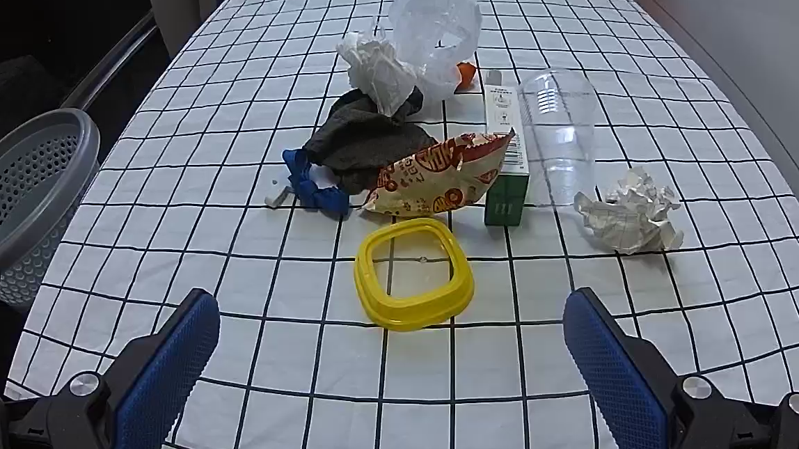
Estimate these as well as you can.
The blue scrap at [313, 191] is the target. Which way does the green carton at [513, 156] have to move in the image to reach it, right or left? left
To get to the dark cloth at [365, 142] in this view, which way must the green carton at [513, 156] slide, left or right? left
Express, in the camera's frame, the shift needed to bring the snack bag at [442, 182] to the location of the dark cloth at [365, 142]: left/right, up/down, forward/back. Measure in cm. A rough figure will do. left by 5; up by 3; forward by 7
is a 1.8cm opening between the fingers wide enough for the snack bag at [442, 182]? nope
